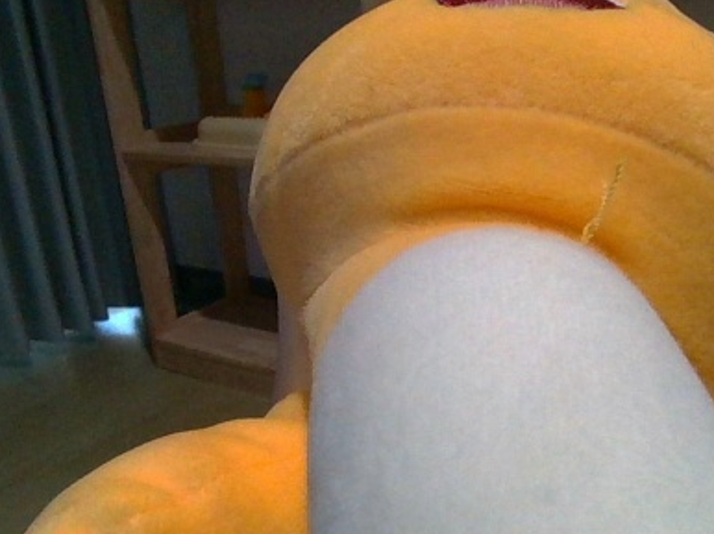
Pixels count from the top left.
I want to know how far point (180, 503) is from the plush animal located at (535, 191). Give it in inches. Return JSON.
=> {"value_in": 2.4}
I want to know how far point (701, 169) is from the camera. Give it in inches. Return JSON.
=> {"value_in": 3.8}
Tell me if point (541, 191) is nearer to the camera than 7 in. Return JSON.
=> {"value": true}
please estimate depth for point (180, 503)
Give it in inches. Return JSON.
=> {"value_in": 3.4}
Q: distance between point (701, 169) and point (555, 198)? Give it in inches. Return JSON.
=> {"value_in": 0.8}
